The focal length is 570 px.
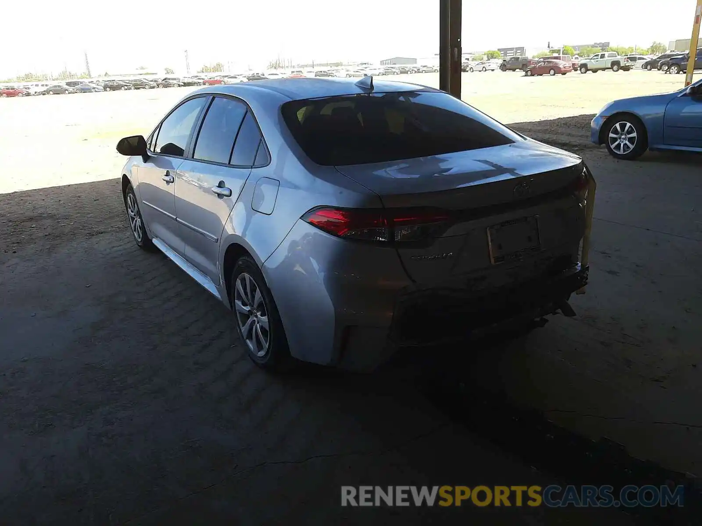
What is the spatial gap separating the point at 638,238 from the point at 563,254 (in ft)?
9.95

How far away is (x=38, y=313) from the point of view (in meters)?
4.34

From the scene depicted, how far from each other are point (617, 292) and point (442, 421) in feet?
7.06

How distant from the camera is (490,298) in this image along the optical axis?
8.64 feet

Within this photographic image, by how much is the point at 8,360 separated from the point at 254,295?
69.0 inches

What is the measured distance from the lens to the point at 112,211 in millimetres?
7520

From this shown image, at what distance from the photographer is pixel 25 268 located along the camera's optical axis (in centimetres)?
541

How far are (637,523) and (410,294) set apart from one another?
1.25 meters

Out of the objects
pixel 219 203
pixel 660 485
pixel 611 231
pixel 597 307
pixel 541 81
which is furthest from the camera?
pixel 541 81

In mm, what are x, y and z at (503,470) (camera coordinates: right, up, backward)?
(661, -905, -2484)

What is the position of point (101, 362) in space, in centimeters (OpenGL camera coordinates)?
(-155, -62, -356)

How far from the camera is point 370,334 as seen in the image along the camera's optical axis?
2.54 meters

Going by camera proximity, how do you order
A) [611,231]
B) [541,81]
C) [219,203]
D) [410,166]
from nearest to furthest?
[410,166] → [219,203] → [611,231] → [541,81]

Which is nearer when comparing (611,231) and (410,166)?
(410,166)

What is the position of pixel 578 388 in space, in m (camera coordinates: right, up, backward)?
(1.21, -0.67, -3.04)

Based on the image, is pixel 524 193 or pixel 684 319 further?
pixel 684 319

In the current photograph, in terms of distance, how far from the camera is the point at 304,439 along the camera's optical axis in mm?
2754

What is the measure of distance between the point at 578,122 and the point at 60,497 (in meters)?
14.0

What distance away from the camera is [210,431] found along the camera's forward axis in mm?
2842

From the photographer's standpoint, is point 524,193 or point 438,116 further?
point 438,116

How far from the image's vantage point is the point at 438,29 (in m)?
9.19

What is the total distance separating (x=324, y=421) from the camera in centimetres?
289

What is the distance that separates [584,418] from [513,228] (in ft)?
3.36
